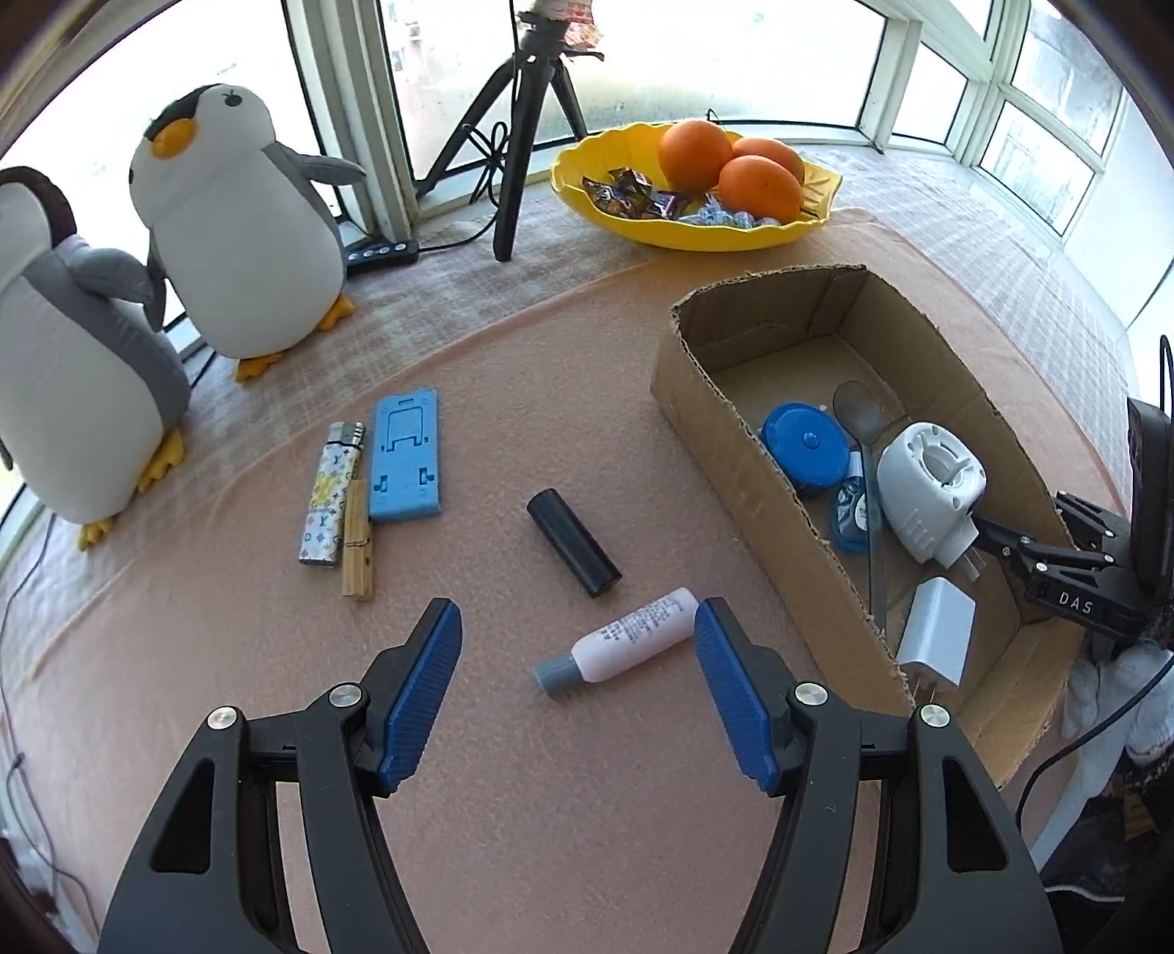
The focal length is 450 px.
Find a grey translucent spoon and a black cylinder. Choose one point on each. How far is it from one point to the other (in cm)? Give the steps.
Grey translucent spoon: at (858, 412), depth ≈ 21.8 cm
Black cylinder: at (548, 508), depth ≈ 20.0 cm
Difference in the image plane ≈ 17.8 cm
Depth difference = 21.8 - 20.0 = 1.8 cm
Total distance = sqrt(difference in the image plane^2 + depth difference^2) = sqrt(17.8^2 + 1.8^2) = 17.9 cm
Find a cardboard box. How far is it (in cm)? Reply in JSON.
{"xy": [756, 343], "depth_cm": 24.2}
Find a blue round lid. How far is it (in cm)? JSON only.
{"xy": [808, 445], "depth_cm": 20.3}
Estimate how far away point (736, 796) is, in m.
0.153
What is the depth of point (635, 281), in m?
0.291
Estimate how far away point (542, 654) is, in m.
0.184
